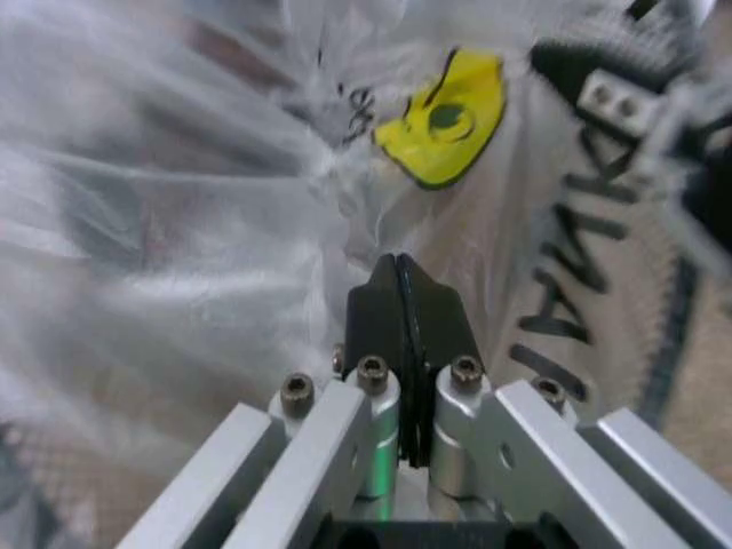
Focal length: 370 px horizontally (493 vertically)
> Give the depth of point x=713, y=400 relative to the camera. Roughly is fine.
Close to 382 mm.
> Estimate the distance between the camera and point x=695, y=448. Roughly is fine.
365 mm, roughly.
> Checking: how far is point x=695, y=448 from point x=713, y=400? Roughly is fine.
49 mm
